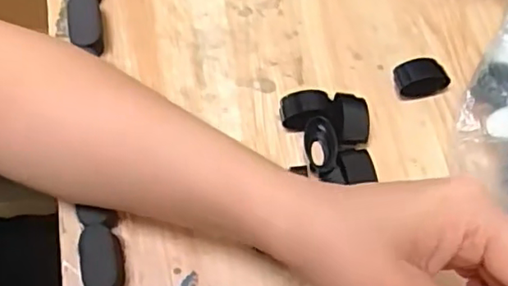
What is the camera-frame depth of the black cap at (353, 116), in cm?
36.4
